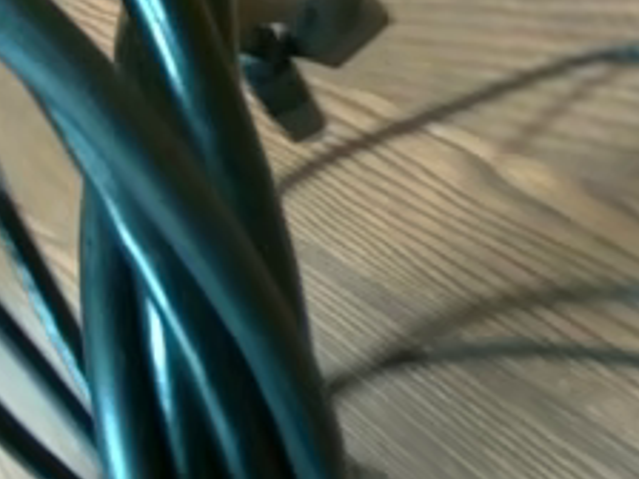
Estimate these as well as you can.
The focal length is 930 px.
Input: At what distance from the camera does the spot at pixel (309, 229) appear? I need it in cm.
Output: Roughly 43.8 cm from the viewpoint.
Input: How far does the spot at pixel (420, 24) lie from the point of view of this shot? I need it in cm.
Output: It's roughly 40.1 cm from the lens.
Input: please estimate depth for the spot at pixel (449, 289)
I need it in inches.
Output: Around 14.5 in.
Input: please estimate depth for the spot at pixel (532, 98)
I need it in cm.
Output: 35.1 cm, roughly.
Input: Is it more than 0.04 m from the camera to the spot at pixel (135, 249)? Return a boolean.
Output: true
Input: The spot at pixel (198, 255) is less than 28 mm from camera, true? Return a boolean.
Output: false
